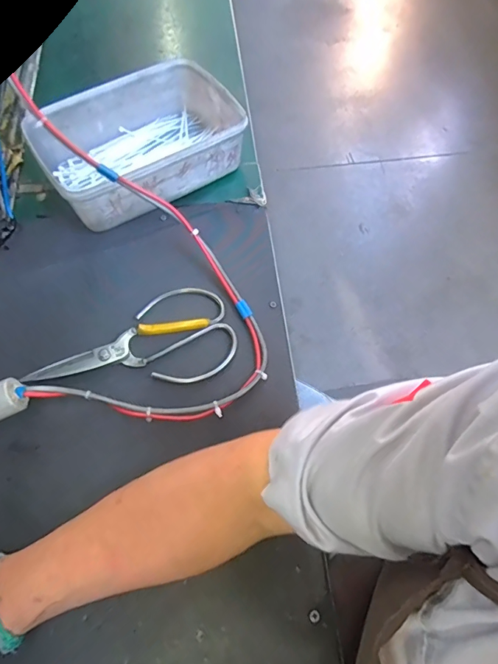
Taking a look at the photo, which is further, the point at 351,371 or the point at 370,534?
the point at 351,371

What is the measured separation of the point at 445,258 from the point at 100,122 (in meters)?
1.181

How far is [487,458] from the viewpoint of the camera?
6.14 inches

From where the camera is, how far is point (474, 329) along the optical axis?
4.098ft

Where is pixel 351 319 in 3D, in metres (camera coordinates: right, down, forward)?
(0.303, -0.036, 1.261)

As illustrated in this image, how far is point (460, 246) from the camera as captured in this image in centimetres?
140.1

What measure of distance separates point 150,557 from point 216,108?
49.6 cm

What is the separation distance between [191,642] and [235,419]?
0.548ft

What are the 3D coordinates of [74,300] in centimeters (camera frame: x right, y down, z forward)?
(-18.6, -3.3, 45.1)

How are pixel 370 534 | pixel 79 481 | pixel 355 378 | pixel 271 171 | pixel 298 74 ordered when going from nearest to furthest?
pixel 370 534
pixel 79 481
pixel 355 378
pixel 271 171
pixel 298 74

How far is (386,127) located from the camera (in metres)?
1.686

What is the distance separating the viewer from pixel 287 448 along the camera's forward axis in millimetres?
270

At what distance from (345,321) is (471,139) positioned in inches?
39.55

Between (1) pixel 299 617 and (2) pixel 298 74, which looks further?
(2) pixel 298 74

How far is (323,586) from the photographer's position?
334mm

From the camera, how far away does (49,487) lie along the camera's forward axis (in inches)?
14.21

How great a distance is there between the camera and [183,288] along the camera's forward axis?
17.68 inches

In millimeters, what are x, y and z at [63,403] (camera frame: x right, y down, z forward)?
(-177, 69, 405)

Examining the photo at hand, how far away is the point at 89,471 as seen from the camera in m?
0.373

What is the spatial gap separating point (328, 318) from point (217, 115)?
2.650 ft

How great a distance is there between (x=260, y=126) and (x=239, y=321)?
1433mm

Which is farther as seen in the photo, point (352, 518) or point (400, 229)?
point (400, 229)

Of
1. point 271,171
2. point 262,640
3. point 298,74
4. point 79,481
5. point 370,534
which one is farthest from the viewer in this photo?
point 298,74
